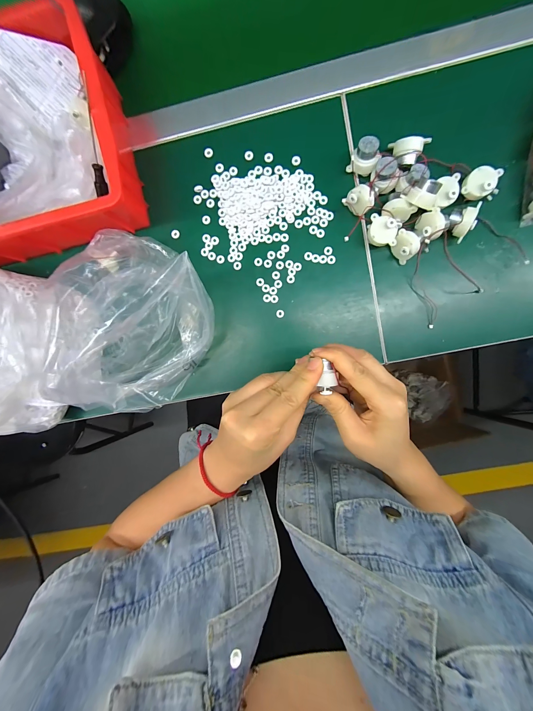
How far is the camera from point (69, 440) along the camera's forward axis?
709 mm

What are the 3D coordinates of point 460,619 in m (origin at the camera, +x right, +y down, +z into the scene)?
(0.131, 0.178, 0.171)

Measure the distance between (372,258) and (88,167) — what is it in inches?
14.01

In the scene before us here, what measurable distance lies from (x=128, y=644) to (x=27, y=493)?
4.610ft

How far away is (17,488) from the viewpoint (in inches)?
42.56

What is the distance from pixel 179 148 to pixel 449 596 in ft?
1.757

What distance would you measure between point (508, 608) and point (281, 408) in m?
0.199

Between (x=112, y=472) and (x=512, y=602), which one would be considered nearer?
(x=512, y=602)

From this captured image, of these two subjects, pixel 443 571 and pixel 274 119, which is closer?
pixel 443 571

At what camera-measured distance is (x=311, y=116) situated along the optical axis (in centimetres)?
32.5

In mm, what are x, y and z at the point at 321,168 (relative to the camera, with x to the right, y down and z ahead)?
(72, -242, 328)

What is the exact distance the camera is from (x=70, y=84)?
0.292m

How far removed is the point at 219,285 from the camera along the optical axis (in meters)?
0.352

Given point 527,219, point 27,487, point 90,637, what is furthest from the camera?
point 27,487

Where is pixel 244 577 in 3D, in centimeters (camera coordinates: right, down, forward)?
(-1.8, 18.2, 20.7)

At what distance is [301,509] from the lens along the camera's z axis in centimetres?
24.6

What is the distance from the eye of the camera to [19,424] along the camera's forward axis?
1.113 feet

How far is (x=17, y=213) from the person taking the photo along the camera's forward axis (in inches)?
11.41

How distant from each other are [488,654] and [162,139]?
1.839 ft

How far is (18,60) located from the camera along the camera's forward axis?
26.9 cm

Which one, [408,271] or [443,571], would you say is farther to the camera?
[408,271]

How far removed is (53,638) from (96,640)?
0.186 feet

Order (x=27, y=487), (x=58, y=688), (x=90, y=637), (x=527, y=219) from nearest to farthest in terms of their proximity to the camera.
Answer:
(x=58, y=688) < (x=90, y=637) < (x=527, y=219) < (x=27, y=487)
